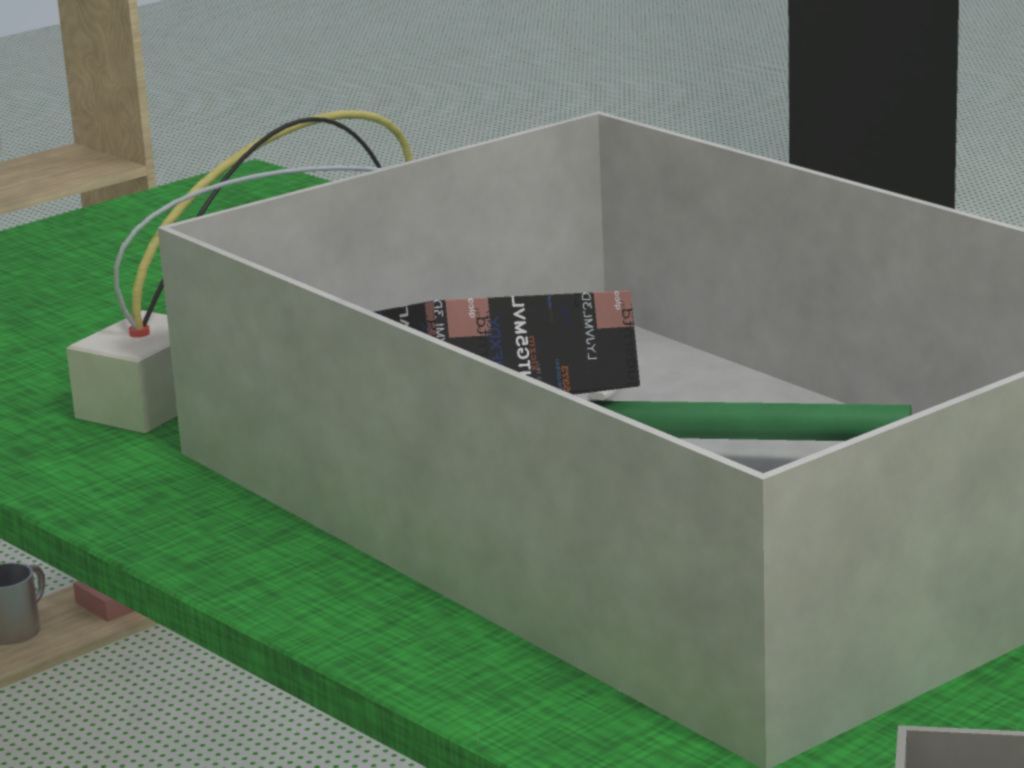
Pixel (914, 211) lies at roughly 1.66 meters from the camera.
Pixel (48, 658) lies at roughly 3.00 meters from the camera.
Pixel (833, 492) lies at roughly 1.27 meters from the camera.
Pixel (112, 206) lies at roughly 2.31 meters from the camera.
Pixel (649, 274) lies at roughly 1.90 meters from the camera.
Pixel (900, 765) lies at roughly 1.21 meters from the camera.
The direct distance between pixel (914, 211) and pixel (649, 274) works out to 0.30 meters.
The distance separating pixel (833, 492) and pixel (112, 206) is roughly 1.20 meters.
